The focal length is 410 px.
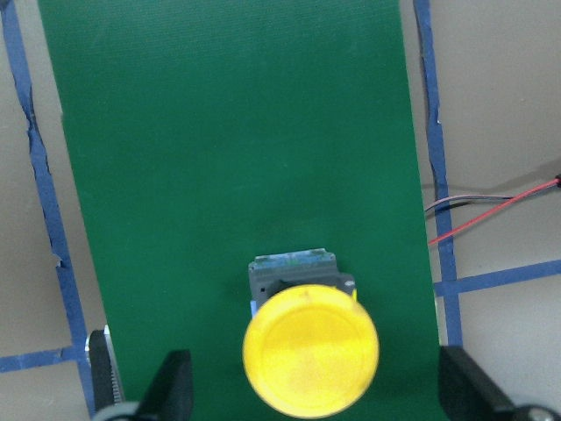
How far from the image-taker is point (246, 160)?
180 mm

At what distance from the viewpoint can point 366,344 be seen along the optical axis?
14.4cm

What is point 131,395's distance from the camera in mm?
186

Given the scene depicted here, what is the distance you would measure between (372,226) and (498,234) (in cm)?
12.4

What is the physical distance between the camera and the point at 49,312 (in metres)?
0.25

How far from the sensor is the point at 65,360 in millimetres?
258

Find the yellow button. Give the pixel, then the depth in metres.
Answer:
[310,346], 0.143 metres

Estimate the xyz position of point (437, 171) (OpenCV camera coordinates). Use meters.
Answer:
(0.097, -0.024, 0.255)

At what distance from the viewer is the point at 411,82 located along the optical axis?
248mm

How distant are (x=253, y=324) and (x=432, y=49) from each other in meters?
0.20

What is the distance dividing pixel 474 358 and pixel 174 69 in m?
0.26

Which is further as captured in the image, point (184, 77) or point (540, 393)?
point (540, 393)

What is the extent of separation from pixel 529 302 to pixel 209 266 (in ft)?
0.71

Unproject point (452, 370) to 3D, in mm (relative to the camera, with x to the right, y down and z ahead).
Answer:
(55, 52, 132)

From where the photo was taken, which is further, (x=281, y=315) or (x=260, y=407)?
(x=260, y=407)

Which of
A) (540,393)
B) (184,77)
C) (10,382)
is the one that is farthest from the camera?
(540,393)

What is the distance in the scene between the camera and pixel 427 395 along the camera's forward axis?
0.20 metres

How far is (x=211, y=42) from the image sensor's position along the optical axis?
173 millimetres
